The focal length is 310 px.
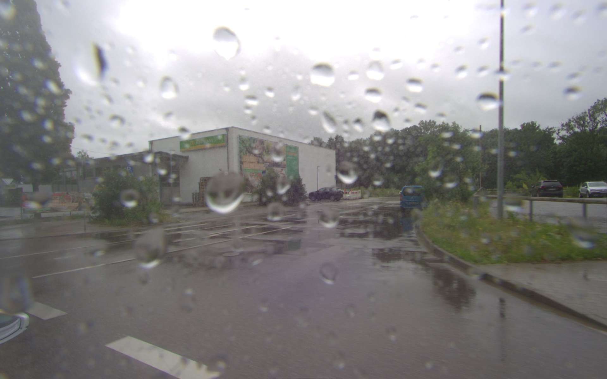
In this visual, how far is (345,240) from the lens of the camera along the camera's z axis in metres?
9.66

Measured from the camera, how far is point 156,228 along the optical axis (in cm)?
1393

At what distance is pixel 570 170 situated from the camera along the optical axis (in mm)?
79005

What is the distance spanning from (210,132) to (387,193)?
28806 millimetres

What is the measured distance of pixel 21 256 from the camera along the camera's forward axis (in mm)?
7697

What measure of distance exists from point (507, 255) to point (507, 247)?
0.47 feet

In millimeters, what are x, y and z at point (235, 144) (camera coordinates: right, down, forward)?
(-7359, -5198, 33260)

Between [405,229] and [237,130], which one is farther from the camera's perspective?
[237,130]

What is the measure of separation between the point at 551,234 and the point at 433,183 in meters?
9.71

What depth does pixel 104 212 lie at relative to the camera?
17.3 m

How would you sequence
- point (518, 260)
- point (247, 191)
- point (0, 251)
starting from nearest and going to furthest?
point (518, 260) → point (0, 251) → point (247, 191)

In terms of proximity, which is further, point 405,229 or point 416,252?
point 405,229

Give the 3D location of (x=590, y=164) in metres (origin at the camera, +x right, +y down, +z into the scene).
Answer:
(69.23, -7.15, 74.87)

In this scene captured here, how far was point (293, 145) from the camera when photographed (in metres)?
43.1

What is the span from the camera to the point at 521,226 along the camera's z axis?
7.52 meters

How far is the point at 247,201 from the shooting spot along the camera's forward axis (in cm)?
3361

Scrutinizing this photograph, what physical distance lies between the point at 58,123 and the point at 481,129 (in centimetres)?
3749

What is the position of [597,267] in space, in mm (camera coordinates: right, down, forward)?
(5186, 1223, 5477)

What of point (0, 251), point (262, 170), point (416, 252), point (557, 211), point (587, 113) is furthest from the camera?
point (587, 113)

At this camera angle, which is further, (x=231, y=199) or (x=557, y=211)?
(x=231, y=199)

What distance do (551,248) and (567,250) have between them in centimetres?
35

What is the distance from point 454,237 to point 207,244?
22.7ft

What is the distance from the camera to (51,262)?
6.98 metres
